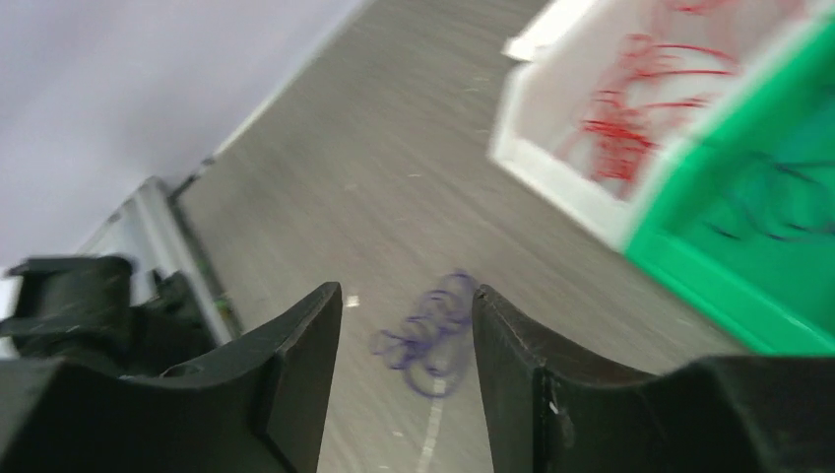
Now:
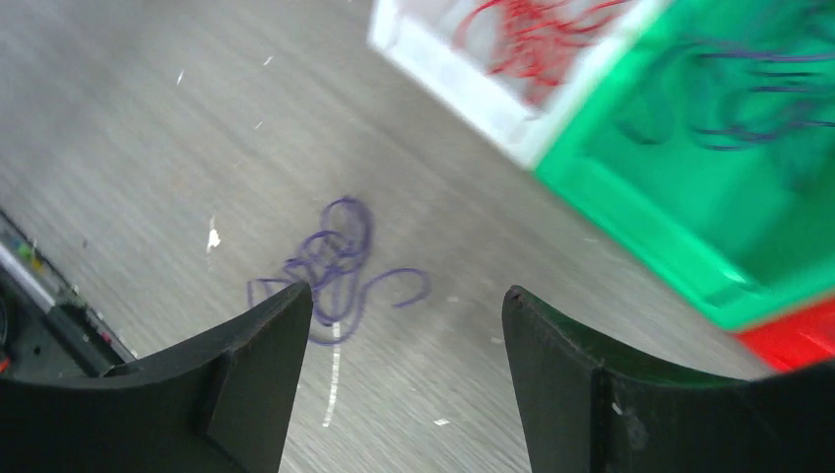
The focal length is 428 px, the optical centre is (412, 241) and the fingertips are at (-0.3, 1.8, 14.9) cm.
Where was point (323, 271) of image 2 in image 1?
[435, 332]
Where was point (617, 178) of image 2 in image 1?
[700, 255]
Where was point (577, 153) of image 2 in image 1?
[658, 231]
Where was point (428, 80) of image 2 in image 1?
[535, 183]
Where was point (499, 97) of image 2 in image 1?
[590, 190]
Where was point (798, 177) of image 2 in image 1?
out of view
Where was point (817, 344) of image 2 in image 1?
out of view
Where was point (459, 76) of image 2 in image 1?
[559, 178]
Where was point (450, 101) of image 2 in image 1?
[551, 197]
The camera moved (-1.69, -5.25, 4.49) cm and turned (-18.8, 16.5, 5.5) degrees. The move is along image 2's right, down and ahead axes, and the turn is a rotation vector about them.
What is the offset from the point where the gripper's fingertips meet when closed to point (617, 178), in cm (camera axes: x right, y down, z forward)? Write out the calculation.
Match in image 1: (700, 255)
Lens distortion: small
With the camera's turn undone = (700, 255) rotated by (18.8, -16.5, -5.5) degrees = (549, 98)
Shift in y = 98 - 178 = -80 px
Pixels from centre = 98 - 241 = -143 px
Depth = (focal length * move down - pixels from centre * move ahead) / shift = (428 * (-5.25) - (-143) * 4.49) / (-80) = (-2247 - (-642.07)) / (-80) = -1604.93 / (-80) = 20.1 cm
Right of the camera = (x - centre x) * depth / focal length = (617 - 412) * 20.1 / 428 = 9.6 cm
Down from the camera = (y - centre y) * depth / focal length = (178 - 241) * 20.1 / 428 = -3.0 cm
From the fingertips = (right, down, depth) - fingertips = (9.6, -3.0, 20.1) - (-0.3, 1.8, 14.9) = (9.9, -4.8, 5.2) cm
Is that point where the fingertips would close? no
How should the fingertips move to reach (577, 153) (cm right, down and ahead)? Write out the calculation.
Match in image 1: (658, 231)
Lens distortion: small
With the camera's turn undone = (658, 231) rotated by (18.8, -16.5, -5.5) degrees = (515, 76)
Shift in y = 76 - 153 = -77 px
Pixels from centre = 76 - 241 = -165 px
Depth = (focal length * move down - pixels from centre * move ahead) / shift = (428 * (-5.25) - (-165) * 4.49) / (-77) = (-2247 - (-740.85)) / (-77) = -1506.15 / (-77) = 19.6 cm
Right of the camera = (x - centre x) * depth / focal length = (577 - 412) * 19.6 / 428 = 7.6 cm
Down from the camera = (y - centre y) * depth / focal length = (153 - 241) * 19.6 / 428 = -4.0 cm
From the fingertips = (right, down, depth) - fingertips = (7.6, -4.0, 19.6) - (-0.3, 1.8, 14.9) = (7.9, -5.8, 4.7) cm
Is that point where the fingertips would close? no
